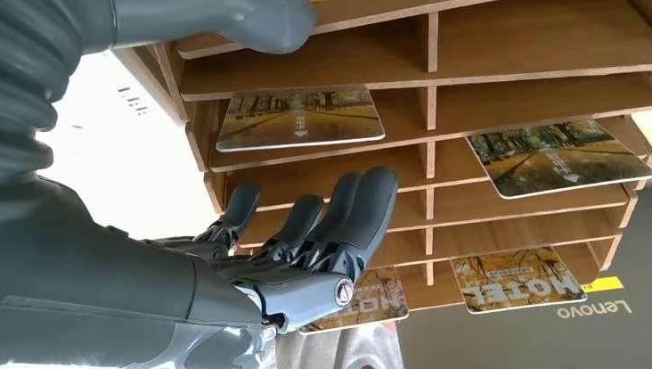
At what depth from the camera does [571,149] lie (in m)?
0.150

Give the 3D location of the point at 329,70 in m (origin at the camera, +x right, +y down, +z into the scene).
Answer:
(0.001, -0.045, 0.153)

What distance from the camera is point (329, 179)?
191mm

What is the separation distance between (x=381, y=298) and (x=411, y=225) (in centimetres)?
4.0

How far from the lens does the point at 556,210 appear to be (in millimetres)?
191

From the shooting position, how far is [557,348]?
13.05 inches

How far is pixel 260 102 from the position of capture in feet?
0.475

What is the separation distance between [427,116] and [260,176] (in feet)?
0.282

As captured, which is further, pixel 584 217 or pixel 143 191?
pixel 143 191

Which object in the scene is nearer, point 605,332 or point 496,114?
point 496,114

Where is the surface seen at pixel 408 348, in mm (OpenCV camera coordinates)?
(75, 149, 352)

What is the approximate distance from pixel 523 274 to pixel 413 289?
5.9cm

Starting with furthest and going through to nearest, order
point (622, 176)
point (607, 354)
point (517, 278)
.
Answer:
point (607, 354), point (517, 278), point (622, 176)

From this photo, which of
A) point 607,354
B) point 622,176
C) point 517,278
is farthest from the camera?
point 607,354

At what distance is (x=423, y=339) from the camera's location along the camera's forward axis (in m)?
0.356

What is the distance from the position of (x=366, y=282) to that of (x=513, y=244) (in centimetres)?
8.1

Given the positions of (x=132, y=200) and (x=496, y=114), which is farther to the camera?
(x=132, y=200)

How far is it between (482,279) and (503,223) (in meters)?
0.036

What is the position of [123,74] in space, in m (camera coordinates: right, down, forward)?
(-0.103, -0.056, 0.190)

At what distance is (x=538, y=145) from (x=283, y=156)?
0.104m

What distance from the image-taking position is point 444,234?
212 millimetres

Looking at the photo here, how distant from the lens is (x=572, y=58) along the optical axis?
0.153m

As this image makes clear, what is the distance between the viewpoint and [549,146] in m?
0.153
